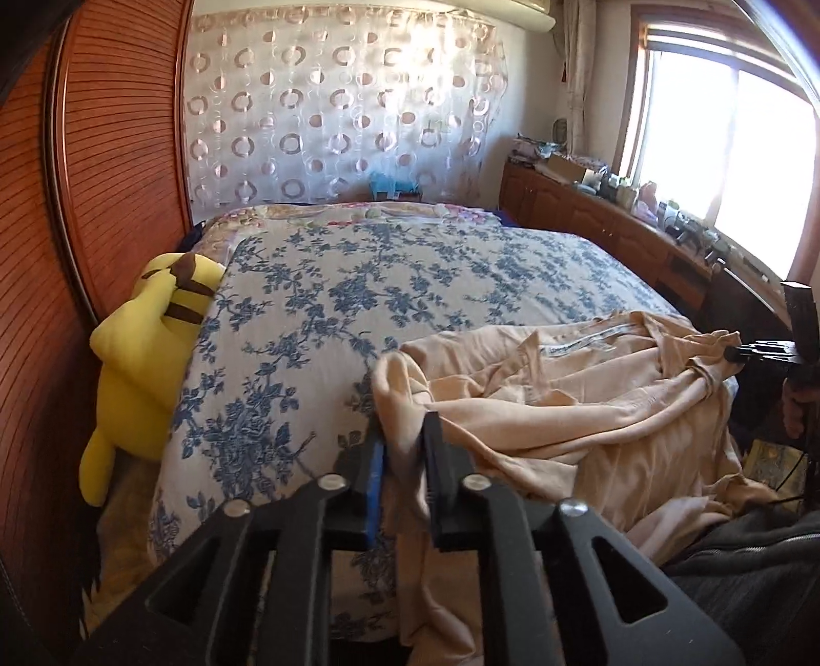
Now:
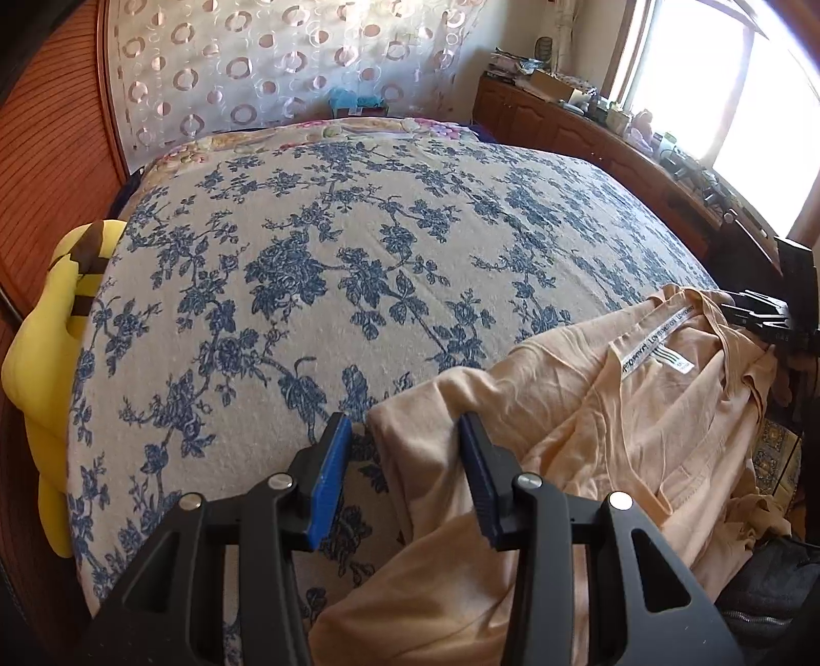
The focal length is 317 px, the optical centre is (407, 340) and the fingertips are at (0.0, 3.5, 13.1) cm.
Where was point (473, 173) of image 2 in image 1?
[475, 248]
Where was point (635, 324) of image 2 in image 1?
[575, 331]
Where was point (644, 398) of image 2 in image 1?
[571, 364]
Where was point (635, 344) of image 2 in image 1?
[571, 340]
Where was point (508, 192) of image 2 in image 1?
[498, 260]
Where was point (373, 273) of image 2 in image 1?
[403, 299]
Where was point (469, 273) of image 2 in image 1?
[461, 302]
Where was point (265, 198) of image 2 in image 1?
[336, 255]
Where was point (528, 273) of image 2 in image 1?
[500, 304]
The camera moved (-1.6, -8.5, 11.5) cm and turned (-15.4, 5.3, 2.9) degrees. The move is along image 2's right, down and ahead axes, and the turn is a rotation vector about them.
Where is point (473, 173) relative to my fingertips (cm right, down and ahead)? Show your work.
Match in image 1: (475, 248)
Lens distortion: too large to triangulate
Depth ≈ 28.5 cm
Right of the camera ≈ 6.8 cm
Down from the camera ≈ -17.0 cm
From the fingertips = (right, down, depth) - fingertips = (6.8, -17.0, 28.5) - (0.0, 3.5, 13.1) = (6.8, -20.5, 15.4) cm
Between the fingers? no
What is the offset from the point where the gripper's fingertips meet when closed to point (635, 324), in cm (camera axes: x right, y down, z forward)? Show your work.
Match in image 1: (575, 331)
Lens distortion: too large to triangulate
Depth ≈ 17.8 cm
Right of the camera ≈ 15.9 cm
Down from the camera ≈ -1.2 cm
From the fingertips = (right, down, depth) - fingertips = (15.9, -1.2, 17.8) - (0.0, 3.5, 13.1) = (15.9, -4.7, 4.7) cm
Between the fingers? no
